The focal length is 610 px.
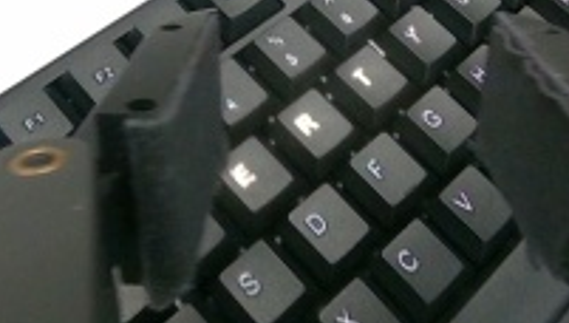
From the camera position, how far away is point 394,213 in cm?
13.5

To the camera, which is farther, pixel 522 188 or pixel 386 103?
pixel 386 103

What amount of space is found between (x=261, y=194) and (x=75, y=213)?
67mm

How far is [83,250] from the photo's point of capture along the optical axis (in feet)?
0.214

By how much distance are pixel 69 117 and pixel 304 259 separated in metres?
0.062

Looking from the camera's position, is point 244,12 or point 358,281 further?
point 244,12

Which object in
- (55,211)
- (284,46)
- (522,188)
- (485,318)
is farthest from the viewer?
(284,46)

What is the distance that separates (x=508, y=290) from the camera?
0.430ft

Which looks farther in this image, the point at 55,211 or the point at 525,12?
the point at 525,12

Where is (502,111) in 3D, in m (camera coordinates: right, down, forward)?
(0.037, -0.008, 0.101)

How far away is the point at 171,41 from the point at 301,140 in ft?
0.160

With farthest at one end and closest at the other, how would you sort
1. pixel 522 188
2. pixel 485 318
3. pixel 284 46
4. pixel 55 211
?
pixel 284 46, pixel 485 318, pixel 522 188, pixel 55 211

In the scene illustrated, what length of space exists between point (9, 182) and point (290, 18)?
0.307 feet

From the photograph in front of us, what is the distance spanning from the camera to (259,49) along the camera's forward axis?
0.149 m

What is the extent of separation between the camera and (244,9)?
0.152 metres

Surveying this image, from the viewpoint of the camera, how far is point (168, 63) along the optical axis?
0.092m

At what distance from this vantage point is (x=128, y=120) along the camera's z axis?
0.080 meters

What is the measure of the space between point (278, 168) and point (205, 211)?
0.042 m

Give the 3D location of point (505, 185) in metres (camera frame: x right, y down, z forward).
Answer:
(0.037, 0.004, 0.101)

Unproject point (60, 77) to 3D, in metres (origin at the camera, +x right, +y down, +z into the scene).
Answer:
(-0.052, -0.020, 0.145)

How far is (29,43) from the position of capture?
167 mm

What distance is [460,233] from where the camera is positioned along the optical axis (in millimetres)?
136

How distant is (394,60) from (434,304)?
0.062m
